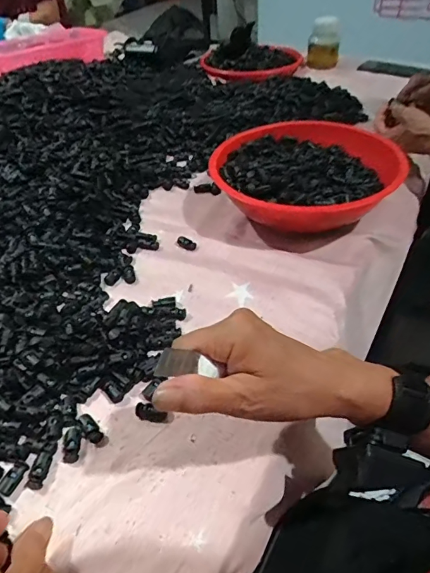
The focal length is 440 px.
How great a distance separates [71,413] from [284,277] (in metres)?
0.27

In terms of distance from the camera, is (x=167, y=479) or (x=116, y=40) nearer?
(x=167, y=479)

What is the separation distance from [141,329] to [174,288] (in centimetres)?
8.2

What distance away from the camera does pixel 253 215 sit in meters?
0.56

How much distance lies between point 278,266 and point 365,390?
0.792 feet

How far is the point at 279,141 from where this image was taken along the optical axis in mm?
654

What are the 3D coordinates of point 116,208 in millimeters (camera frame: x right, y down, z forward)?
(-139, -109, 620)

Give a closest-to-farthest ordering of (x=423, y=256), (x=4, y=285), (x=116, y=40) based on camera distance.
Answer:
(x=4, y=285), (x=423, y=256), (x=116, y=40)

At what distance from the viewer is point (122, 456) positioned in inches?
14.66

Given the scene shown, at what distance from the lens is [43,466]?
1.182ft

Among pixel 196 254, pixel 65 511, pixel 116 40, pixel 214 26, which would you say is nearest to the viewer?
pixel 65 511

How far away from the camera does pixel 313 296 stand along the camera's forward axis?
1.609 ft

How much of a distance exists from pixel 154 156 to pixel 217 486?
55.5 centimetres

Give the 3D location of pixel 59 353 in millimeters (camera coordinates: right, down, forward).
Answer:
(-151, 65, 430)

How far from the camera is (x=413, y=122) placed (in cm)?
64.2

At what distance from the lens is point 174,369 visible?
27.6 centimetres

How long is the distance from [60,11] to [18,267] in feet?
4.45

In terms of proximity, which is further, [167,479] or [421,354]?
[421,354]

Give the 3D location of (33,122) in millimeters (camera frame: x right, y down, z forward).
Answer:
(-293, -265, 714)

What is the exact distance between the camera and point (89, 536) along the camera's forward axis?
0.33 m

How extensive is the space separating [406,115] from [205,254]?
380 mm

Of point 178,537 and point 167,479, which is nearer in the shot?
point 178,537

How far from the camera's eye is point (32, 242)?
1.803 ft
